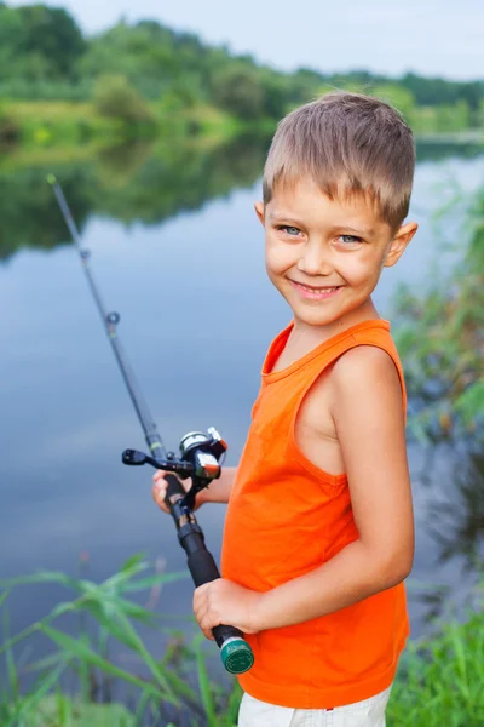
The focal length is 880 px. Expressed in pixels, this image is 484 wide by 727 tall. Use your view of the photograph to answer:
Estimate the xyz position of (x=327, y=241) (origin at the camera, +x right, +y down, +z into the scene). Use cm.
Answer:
(10, -15, 107)

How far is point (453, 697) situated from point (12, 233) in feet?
36.7

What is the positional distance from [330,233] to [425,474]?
3.73 meters

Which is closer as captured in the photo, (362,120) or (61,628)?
(362,120)

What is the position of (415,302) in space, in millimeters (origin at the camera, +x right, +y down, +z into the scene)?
(1020, -359, 5180)

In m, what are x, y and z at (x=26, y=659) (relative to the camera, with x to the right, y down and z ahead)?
(-0.76, 1.04, 3.11)

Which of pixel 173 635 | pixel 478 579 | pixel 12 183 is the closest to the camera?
pixel 173 635

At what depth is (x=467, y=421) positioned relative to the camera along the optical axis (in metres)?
4.50

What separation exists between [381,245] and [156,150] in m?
29.3

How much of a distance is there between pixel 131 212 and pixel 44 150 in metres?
11.9

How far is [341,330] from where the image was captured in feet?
3.72

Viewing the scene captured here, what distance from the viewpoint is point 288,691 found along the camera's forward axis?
3.92 ft

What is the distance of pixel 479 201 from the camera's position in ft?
14.5

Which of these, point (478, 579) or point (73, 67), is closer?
point (478, 579)

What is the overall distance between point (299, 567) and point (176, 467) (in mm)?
259

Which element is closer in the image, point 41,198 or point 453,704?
point 453,704

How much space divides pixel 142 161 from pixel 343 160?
2415cm

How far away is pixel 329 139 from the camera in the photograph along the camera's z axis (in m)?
1.06

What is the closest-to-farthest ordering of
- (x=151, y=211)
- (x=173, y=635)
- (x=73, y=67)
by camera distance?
(x=173, y=635) → (x=151, y=211) → (x=73, y=67)

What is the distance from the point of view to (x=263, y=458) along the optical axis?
1140 millimetres

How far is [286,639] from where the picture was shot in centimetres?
119

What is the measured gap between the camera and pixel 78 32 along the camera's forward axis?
116 ft

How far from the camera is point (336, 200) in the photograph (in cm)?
105
